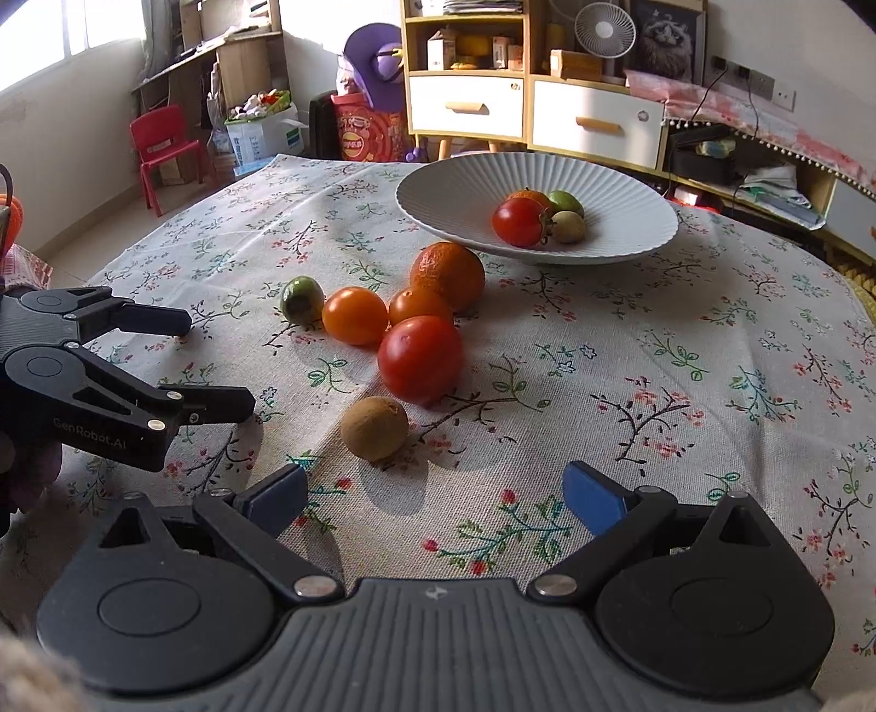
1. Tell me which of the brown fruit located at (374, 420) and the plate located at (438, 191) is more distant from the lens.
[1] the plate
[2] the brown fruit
[1]
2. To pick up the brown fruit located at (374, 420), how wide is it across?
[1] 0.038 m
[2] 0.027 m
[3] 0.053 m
[2]
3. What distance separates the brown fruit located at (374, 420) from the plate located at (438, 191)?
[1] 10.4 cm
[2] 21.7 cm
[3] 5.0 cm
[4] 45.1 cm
[2]
